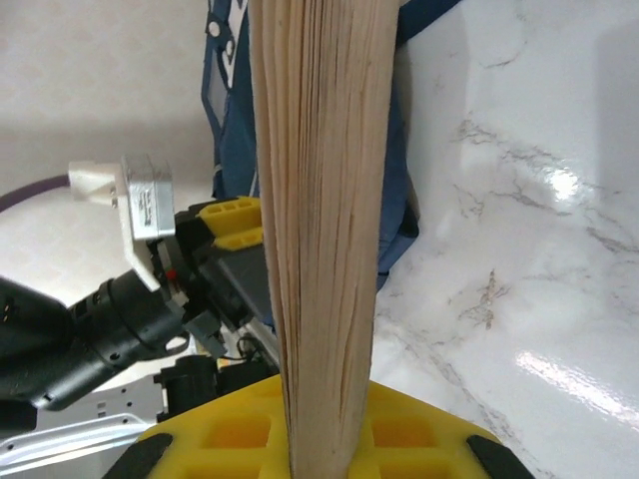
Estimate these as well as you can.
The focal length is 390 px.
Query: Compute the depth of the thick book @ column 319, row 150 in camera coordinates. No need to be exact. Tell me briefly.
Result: About 5cm.
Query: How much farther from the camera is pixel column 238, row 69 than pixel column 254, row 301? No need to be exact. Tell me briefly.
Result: It's 12cm deeper.
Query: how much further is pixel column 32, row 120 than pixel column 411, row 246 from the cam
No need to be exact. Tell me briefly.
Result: Around 34cm deeper.
